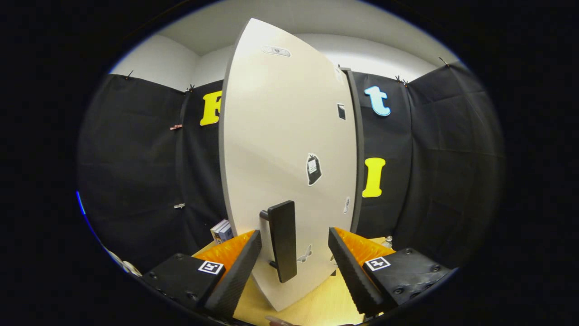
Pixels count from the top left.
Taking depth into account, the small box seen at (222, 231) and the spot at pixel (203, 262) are 615mm apart.
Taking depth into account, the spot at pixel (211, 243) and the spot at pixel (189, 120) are 1011mm apart.
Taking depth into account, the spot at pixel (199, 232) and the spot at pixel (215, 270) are 1220mm apart.
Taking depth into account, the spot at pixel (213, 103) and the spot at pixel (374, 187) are 1274mm apart.
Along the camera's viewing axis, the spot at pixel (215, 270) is 60mm out.
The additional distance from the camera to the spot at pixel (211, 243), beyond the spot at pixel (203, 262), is 666mm.
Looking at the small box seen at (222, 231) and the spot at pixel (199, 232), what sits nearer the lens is the small box seen at (222, 231).
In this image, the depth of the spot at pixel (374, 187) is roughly 858mm.
